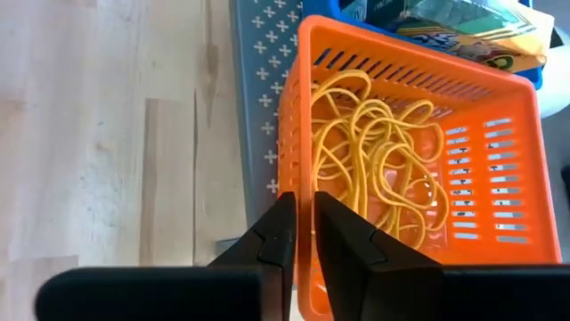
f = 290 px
Q: In the wrist camera image, does the gripper need to move up or down to point straight at the orange-red basket near (500, 231)?
A: down
Q: How much does the wrist need to advance for the fingertips to be even with the orange-red basket near (500, 231)?
A: 5.1 cm
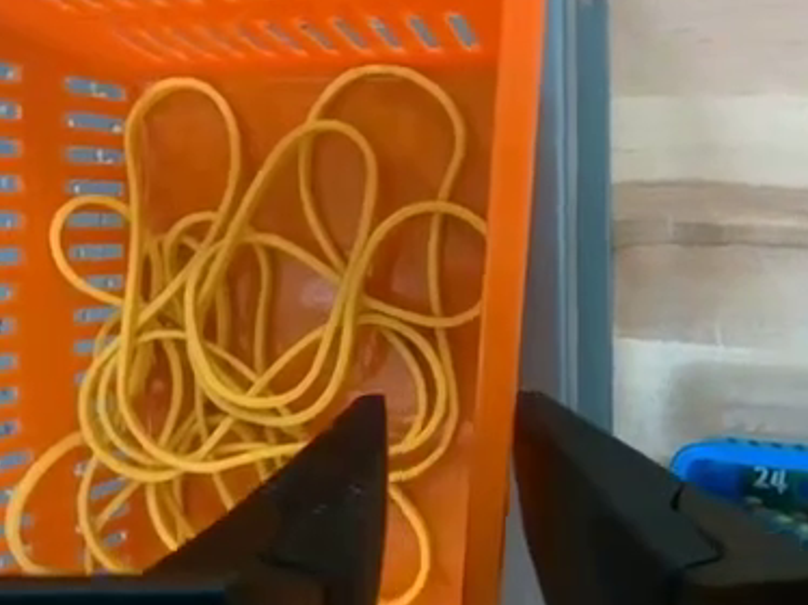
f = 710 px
Q: In the wrist camera image, does the gripper need to move up or down to point straight at the orange-red basket near (20, 24)?
A: up
Q: How much does the wrist need to advance for the fingertips to be even with the orange-red basket near (20, 24)?
A: 7.6 cm
